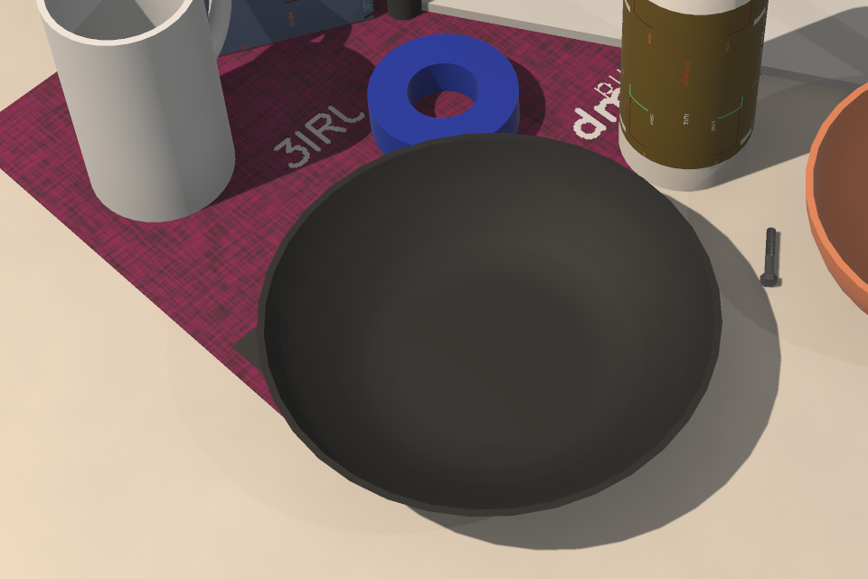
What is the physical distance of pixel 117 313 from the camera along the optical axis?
2.876 feet

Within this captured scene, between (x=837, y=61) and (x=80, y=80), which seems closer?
(x=80, y=80)

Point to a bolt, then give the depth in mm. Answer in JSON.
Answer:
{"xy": [769, 256], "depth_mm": 870}

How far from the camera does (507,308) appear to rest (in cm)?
86.2

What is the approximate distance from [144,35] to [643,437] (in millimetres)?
251

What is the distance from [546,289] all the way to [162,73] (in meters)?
0.183

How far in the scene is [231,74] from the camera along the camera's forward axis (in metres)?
0.950

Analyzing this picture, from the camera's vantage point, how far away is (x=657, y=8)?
2.666 feet

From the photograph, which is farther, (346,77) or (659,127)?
(346,77)

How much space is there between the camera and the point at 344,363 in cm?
84.4

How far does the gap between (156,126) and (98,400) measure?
0.116 metres

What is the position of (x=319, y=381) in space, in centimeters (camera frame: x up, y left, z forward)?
(-3.7, 4.6, 83.1)

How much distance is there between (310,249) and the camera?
85.3cm

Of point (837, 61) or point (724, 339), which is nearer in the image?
point (724, 339)

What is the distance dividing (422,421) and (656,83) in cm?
16.8

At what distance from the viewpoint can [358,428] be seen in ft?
2.700

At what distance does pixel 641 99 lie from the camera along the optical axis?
86.3 centimetres

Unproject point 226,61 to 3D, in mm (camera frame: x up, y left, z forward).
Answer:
(106, 96, 955)
